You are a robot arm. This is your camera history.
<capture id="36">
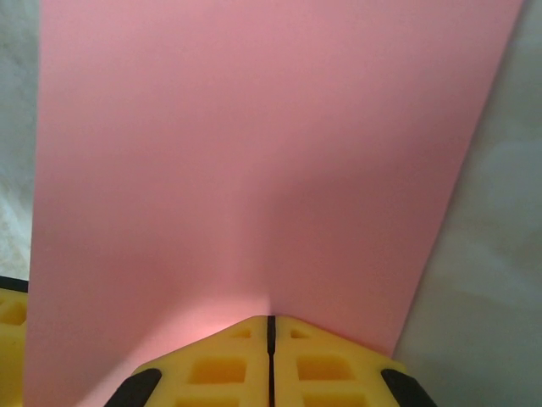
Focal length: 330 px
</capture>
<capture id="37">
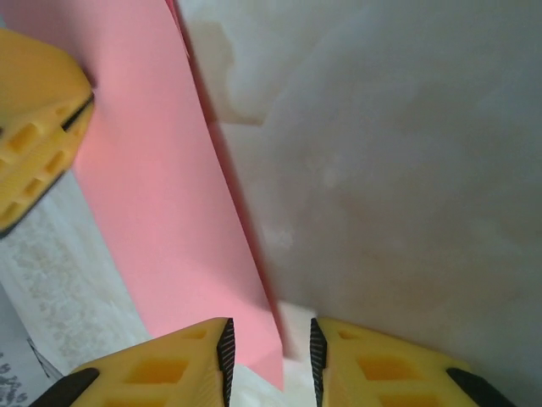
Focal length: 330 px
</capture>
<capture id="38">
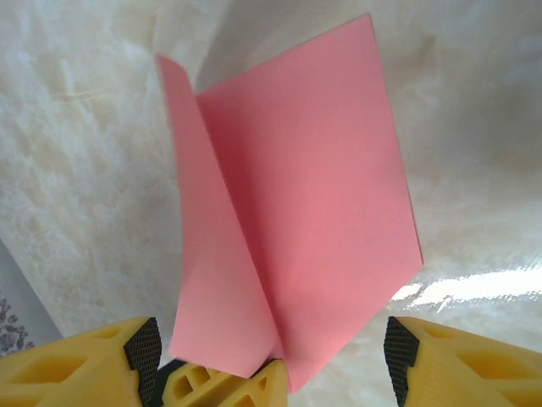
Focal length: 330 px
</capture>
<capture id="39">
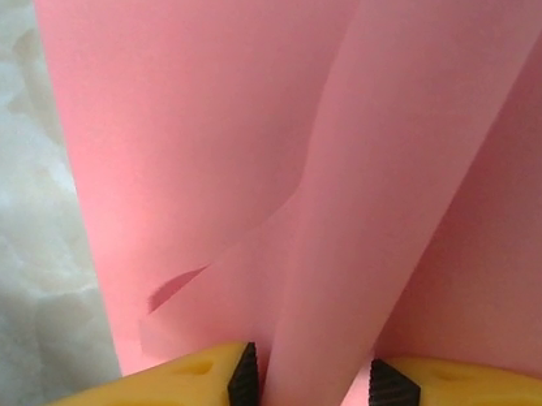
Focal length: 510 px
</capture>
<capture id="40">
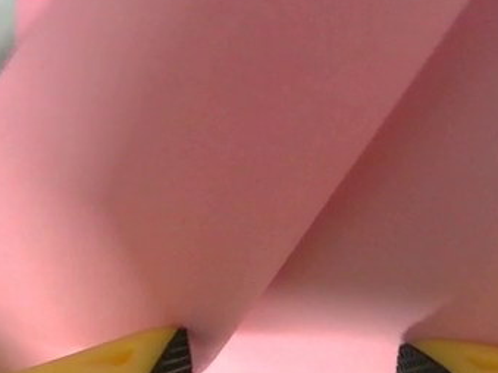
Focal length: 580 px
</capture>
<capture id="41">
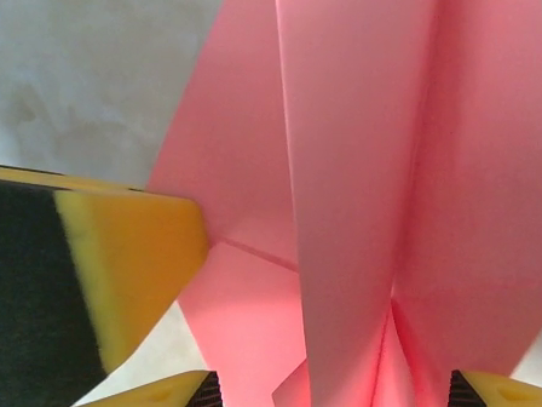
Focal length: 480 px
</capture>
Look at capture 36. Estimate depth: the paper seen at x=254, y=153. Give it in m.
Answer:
The distance from the camera to the paper seen at x=254, y=153 is 0.077 m.
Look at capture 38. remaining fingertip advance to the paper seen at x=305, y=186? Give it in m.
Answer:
Ignoring sideways offset, the paper seen at x=305, y=186 is ahead of the fingertips along the tool axis by 0.077 m.
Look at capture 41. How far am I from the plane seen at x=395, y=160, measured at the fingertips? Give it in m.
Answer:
The gap from the gripper tips to the plane seen at x=395, y=160 is around 0.064 m.
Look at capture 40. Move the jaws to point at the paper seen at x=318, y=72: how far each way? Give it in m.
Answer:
Lining the jaws up with the paper seen at x=318, y=72 requires a translation of 0.001 m to the right and 0.047 m up.
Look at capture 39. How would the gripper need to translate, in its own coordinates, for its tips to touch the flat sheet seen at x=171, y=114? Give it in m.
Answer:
For the jaws to reach the flat sheet seen at x=171, y=114, they need to travel 0.026 m to the left, 0.044 m up and 0.011 m forward.
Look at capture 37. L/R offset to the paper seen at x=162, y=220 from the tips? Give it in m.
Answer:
Measured left/right from the fingertips, the paper seen at x=162, y=220 sits 0.041 m to the left.
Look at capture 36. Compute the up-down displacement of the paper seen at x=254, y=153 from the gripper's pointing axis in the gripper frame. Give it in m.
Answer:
In the wrist view, the vertical jog that puts the tool tip in line with the paper seen at x=254, y=153 is 0.050 m up.
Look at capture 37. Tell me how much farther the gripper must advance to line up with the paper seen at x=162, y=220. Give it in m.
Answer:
The approach-axis offset between the TCP and the paper seen at x=162, y=220 is 0.040 m.
